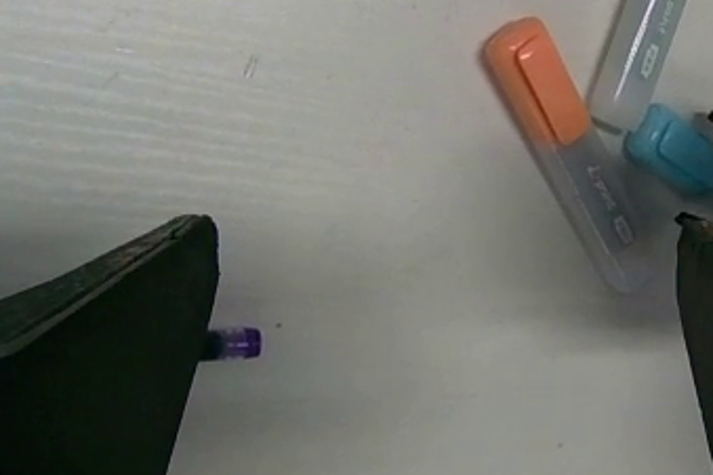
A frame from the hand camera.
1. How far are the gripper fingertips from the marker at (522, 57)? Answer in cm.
14.2 centimetres
